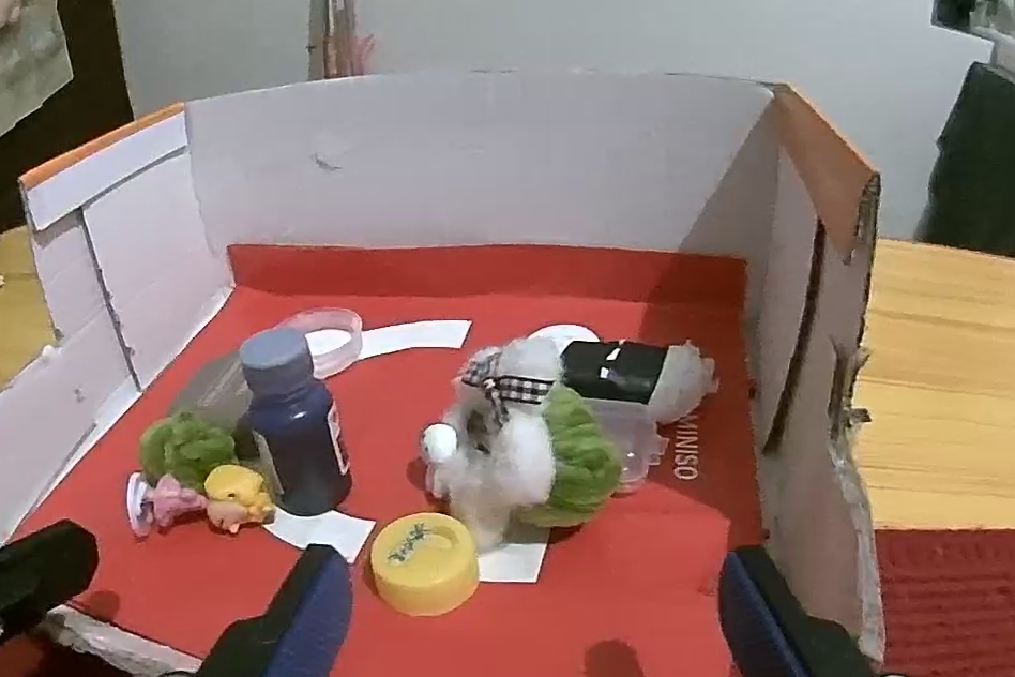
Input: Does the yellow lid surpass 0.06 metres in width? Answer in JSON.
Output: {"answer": false}
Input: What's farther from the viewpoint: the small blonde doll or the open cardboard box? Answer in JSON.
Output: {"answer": "open cardboard box"}
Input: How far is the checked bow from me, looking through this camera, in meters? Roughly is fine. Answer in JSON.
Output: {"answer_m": 0.18}
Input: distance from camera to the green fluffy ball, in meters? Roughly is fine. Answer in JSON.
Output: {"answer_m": 0.20}
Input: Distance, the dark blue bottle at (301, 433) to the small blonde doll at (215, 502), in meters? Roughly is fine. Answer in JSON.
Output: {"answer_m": 0.04}
